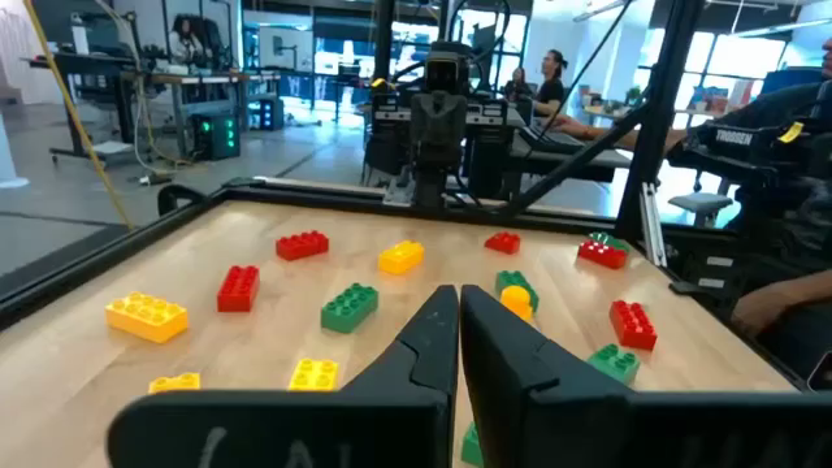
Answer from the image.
Prompt: How should I move — left/right, up/down — so the gripper aims at the red block at (631, 323)?
Response: Right: 8.4 inches, then down: 7.2 inches

Prompt: Along the approach direction, how far is the red block at (631, 323) past the fingertips?
Response: 11.5 inches

Prompt: L/R offset to the green block at (347, 310) from the tips?
Response: Left: 3.3 inches

